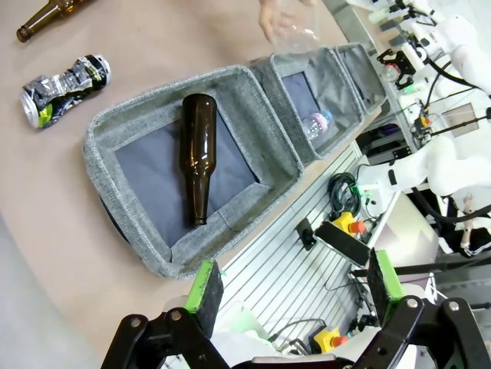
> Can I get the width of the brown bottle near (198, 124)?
53 mm
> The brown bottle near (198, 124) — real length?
196 mm
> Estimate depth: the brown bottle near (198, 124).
399 mm
